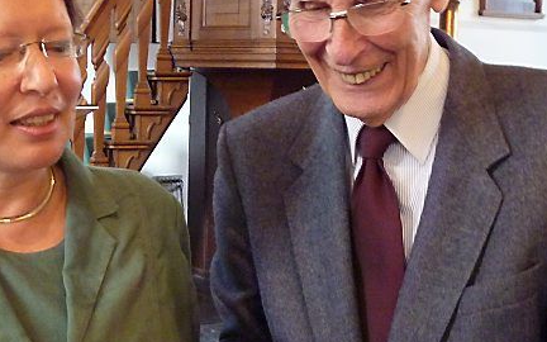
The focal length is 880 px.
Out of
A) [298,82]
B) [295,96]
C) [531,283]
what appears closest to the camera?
[531,283]

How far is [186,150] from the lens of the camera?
20.6 ft

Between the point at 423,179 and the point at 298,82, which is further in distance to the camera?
the point at 298,82

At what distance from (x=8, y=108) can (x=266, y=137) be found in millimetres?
411

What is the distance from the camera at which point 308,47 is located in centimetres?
125

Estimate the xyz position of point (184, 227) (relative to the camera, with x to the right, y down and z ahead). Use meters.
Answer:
(-0.15, 0.09, 1.44)

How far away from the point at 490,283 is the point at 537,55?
787cm

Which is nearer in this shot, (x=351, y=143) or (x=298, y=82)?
(x=351, y=143)

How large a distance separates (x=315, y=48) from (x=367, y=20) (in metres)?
0.08

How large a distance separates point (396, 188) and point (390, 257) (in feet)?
0.35

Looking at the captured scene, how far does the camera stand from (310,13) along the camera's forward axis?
4.04 ft

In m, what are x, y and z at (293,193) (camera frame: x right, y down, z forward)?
(0.03, 0.03, 1.34)

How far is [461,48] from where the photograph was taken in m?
1.39

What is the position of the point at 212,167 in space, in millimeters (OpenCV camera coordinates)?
(-398, -21, 5653)

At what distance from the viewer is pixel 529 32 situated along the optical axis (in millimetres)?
8579

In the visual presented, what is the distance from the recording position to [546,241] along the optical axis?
122 cm

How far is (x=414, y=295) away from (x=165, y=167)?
5.37m

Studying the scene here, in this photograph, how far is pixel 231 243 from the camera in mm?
1396

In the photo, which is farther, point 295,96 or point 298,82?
point 298,82

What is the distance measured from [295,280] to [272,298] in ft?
0.15

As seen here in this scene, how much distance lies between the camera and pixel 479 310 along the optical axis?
121 centimetres

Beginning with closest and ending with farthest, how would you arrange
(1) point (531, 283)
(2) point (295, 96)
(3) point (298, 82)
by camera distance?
(1) point (531, 283), (2) point (295, 96), (3) point (298, 82)

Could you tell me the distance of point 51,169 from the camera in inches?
54.3
